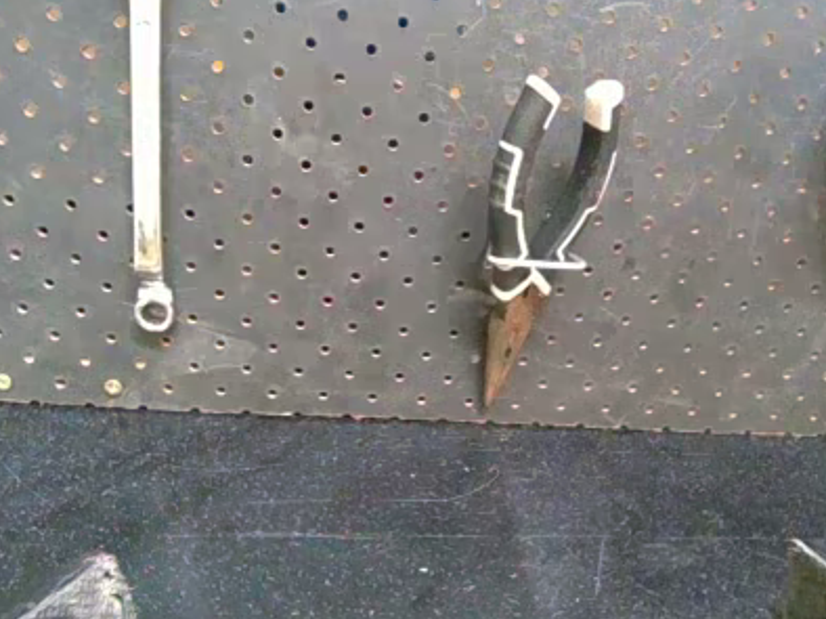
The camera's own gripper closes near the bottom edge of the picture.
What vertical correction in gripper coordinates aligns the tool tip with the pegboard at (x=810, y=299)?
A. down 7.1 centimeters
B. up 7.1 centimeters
A

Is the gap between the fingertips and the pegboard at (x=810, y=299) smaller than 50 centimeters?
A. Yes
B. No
A

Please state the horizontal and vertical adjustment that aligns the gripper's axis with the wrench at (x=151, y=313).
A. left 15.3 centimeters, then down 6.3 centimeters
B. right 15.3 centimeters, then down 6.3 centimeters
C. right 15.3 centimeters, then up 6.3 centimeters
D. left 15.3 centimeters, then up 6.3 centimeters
A

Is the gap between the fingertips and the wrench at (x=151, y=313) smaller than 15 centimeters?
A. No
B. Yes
A

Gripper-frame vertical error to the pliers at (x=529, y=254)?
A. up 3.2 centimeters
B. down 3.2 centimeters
B

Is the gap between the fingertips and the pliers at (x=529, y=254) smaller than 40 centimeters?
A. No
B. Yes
B

